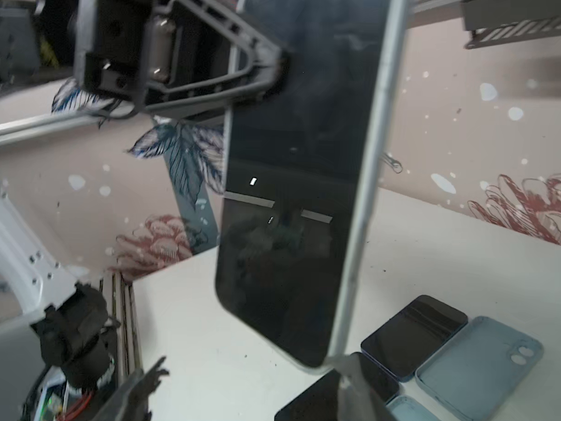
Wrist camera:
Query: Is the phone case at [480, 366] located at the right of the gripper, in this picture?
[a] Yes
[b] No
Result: a
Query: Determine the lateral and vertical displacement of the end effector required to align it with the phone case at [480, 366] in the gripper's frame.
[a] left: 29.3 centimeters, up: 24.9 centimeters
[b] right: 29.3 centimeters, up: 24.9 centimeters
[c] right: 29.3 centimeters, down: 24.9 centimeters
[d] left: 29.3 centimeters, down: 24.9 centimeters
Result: c
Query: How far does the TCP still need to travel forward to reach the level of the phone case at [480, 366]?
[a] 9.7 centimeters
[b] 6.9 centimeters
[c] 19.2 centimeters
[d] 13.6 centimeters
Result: c
